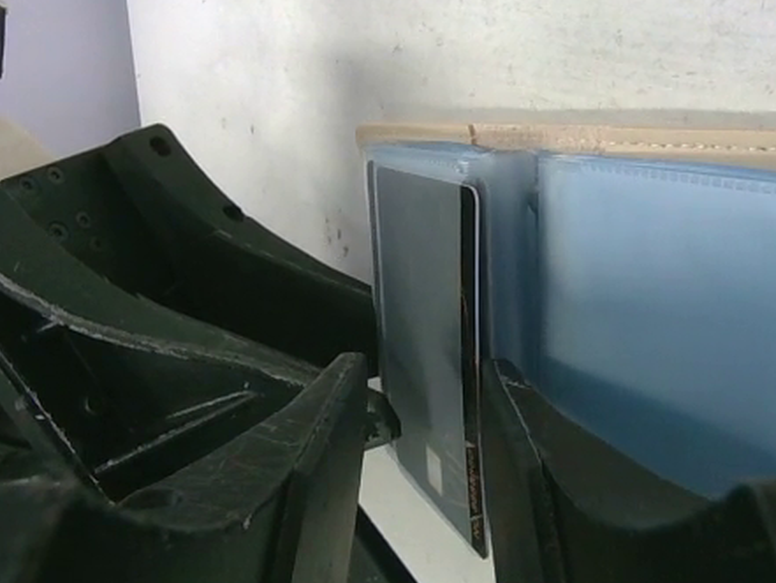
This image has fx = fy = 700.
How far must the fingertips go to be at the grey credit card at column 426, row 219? Around 0.033 meters.
